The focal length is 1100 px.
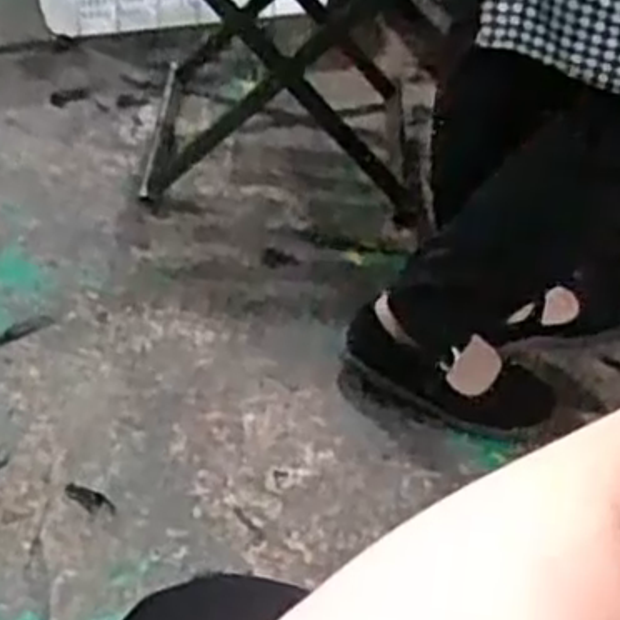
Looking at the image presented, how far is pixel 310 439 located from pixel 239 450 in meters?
0.072

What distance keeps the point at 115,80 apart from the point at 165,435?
28.96 inches

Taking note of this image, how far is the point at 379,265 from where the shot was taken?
4.330ft

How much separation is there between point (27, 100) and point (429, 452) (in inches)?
34.58

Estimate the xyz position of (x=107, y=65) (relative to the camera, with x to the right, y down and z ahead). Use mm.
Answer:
(-322, -387, 1715)

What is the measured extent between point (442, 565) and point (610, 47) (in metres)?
0.569

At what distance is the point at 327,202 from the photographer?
4.683 feet

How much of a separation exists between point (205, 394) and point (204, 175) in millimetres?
402

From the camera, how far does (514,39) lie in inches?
33.19

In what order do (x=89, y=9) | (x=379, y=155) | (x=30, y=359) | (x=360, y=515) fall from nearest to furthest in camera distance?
(x=360, y=515)
(x=30, y=359)
(x=379, y=155)
(x=89, y=9)

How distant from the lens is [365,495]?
1.069 m

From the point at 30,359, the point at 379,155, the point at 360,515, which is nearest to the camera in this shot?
the point at 360,515

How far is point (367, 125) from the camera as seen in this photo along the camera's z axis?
1.572 m

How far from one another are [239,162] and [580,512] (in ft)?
3.910

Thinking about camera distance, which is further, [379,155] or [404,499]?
[379,155]

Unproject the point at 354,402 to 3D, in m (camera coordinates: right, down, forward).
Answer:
(0.046, 0.096, 1.171)

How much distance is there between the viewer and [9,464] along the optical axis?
1.070m

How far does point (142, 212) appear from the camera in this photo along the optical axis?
4.584 feet

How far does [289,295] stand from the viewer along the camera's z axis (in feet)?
4.253

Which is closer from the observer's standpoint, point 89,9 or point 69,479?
point 69,479

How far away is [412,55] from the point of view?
168.5cm

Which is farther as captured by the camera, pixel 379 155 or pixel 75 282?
pixel 379 155

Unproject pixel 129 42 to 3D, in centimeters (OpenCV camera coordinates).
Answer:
(-30.1, -44.4, 179.2)
